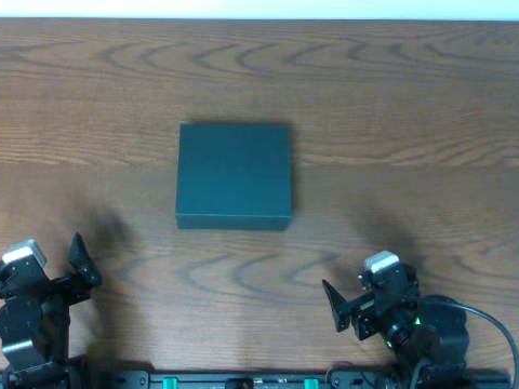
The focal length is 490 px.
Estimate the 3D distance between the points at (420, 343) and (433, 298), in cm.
5.8
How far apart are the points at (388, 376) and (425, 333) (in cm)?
13.5
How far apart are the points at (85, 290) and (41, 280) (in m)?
0.063
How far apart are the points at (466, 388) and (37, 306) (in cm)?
52.7
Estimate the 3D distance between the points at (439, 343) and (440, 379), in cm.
7.5
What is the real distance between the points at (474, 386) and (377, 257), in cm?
24.2
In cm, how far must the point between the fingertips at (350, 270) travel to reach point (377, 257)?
4.8
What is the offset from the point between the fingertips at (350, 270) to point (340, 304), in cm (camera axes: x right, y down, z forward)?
-3.6, 3.6, -8.3
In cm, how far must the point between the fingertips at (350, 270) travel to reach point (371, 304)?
10.0
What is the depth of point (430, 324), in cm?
59.0
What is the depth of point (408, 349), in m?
0.657
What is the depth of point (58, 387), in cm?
59.5
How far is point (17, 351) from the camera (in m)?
0.560
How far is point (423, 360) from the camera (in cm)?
63.8
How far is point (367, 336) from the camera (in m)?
0.737
